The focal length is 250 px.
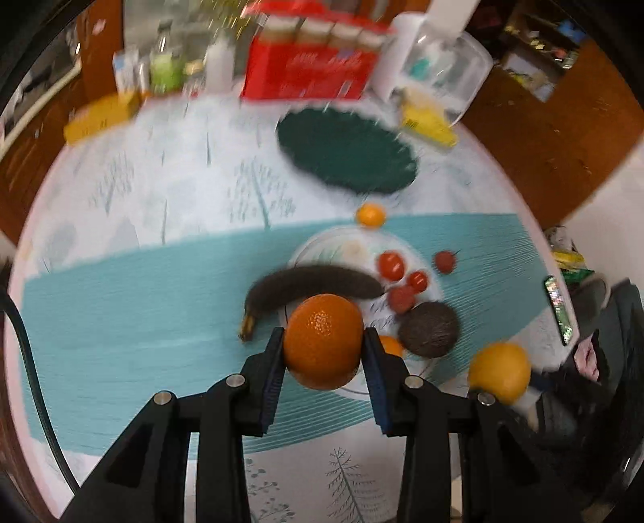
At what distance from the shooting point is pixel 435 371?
0.24m

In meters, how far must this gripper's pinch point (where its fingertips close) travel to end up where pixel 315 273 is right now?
0.11

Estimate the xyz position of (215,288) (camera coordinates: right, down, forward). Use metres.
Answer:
(-0.106, 0.016, 0.235)

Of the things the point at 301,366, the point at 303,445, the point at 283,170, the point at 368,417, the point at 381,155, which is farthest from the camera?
the point at 381,155

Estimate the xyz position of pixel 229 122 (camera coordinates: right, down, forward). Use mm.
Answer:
(-163, -270, 363)

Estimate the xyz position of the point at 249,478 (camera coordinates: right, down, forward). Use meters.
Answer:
(-0.064, 0.187, 0.160)

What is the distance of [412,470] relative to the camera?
44 millimetres

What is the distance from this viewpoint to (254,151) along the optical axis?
336 mm

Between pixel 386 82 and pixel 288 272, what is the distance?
1.784ft

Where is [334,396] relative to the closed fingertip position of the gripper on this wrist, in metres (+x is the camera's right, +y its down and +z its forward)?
(0.014, 0.082, 0.084)

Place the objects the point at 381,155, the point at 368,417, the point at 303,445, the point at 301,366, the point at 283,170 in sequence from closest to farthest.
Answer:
the point at 301,366
the point at 303,445
the point at 368,417
the point at 283,170
the point at 381,155

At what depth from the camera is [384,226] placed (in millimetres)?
322

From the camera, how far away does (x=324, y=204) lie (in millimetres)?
314

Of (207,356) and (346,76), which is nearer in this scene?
(207,356)

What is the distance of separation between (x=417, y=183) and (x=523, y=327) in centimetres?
31.3

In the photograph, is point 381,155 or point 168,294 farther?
point 381,155

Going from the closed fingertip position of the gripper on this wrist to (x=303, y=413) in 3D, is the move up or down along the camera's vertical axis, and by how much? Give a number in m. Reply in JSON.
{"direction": "down", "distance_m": 0.094}

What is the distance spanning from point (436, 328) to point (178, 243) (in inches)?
11.24

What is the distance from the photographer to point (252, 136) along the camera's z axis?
354 mm

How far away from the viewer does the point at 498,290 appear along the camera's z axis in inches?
12.84

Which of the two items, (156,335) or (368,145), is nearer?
(156,335)

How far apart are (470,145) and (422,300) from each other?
595 mm

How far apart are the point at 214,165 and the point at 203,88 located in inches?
11.68

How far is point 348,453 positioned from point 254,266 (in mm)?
214

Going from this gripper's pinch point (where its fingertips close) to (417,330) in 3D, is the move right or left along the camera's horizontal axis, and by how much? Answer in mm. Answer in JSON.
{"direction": "right", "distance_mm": 91}

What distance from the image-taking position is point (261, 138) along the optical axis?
35.4 centimetres

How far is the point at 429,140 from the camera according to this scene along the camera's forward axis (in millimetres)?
456
